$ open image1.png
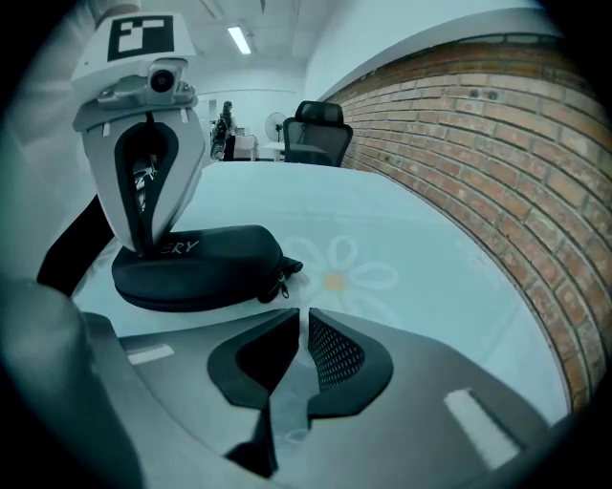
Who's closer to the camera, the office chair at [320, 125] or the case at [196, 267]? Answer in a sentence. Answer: The closer one is the case.
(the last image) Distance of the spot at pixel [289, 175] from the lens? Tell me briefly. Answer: 416 millimeters, roughly.
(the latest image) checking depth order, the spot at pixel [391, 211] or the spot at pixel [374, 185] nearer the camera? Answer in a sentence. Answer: The spot at pixel [391, 211] is nearer the lens.
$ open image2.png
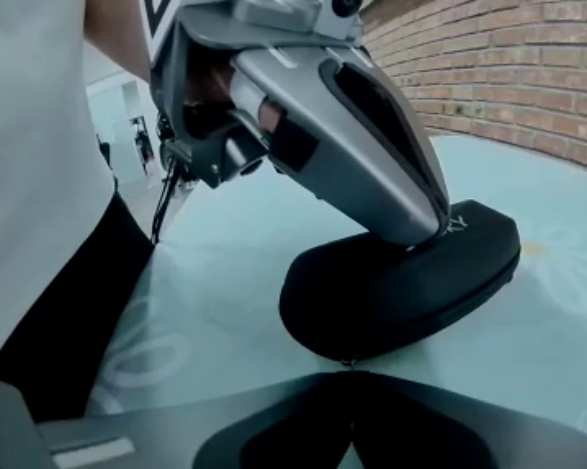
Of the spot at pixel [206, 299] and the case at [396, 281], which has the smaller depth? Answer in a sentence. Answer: The closer one is the case at [396, 281].
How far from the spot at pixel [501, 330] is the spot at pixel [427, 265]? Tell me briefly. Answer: Just about 75 millimeters.
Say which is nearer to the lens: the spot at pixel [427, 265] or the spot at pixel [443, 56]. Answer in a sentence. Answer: It looks like the spot at pixel [427, 265] is nearer.
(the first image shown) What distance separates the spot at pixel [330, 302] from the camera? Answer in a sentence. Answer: The depth is 123 millimeters.
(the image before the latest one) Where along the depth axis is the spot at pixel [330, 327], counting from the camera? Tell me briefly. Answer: 80 millimeters.
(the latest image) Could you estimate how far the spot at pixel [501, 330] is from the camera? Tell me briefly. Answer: 104 millimeters or so.
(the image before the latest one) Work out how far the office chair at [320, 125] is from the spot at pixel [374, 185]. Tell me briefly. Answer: 766 millimeters or so.
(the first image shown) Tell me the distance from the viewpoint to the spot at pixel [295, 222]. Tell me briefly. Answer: Maybe 215 millimeters.
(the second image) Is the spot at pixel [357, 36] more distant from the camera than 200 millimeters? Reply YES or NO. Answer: NO
